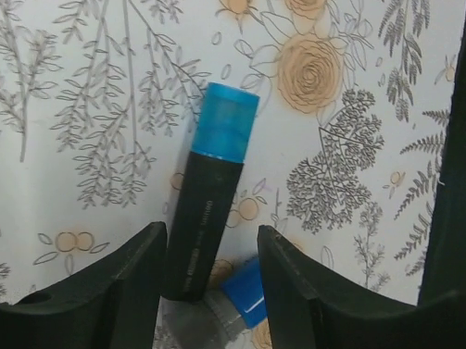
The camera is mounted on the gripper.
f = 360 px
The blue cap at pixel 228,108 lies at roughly 16.1 cm from the camera.
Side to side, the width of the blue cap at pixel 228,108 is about 2.4 cm.
